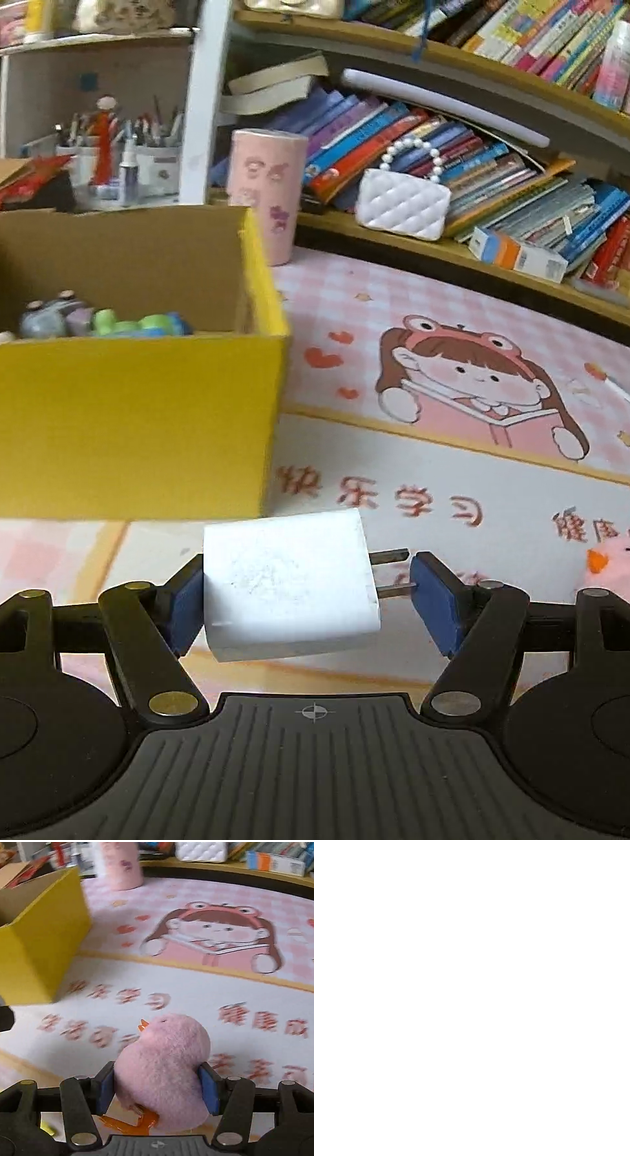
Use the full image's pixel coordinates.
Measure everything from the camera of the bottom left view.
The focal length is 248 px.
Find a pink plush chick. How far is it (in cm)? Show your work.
Pixel: (165, 1069)
Edges: (114, 1070), (195, 1073)
Span in the image = √((195 − 114)² + (1073 − 1070)²) = 81 px
True span ≈ 4.1 cm
Distance from the camera = focal length × true span / span in the image = 248 × 4.1 / 81 = 12.6 cm
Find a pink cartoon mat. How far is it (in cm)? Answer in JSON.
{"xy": [232, 973], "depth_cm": 31.0}
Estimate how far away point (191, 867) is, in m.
0.565
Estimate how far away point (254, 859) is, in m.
0.492
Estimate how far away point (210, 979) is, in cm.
30.5
